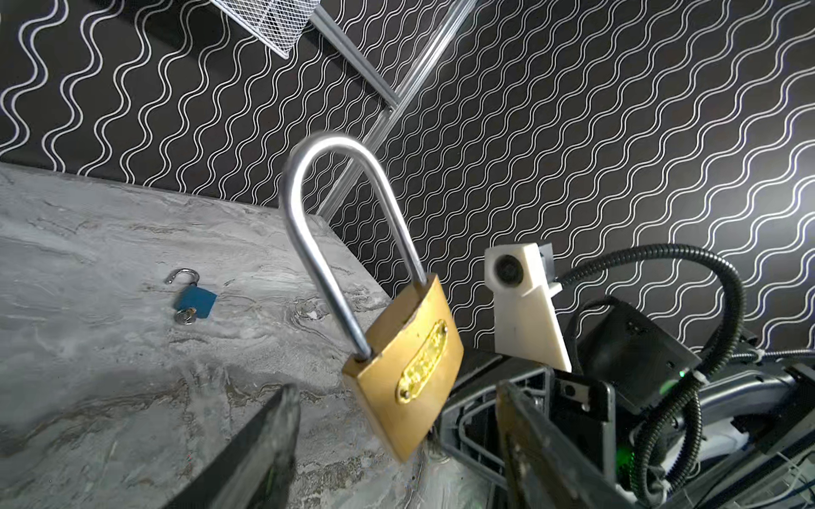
Gust hitting the small blue padlock at x=196, y=299 on its centre-facing side: would it move left or right in the photo?
Answer: left
If the wrist camera were rolled a full turn about its viewing axis before the shot, which side of the small blue padlock at x=196, y=299 would the brass padlock at x=400, y=373 appear on, right or left?
Answer: right
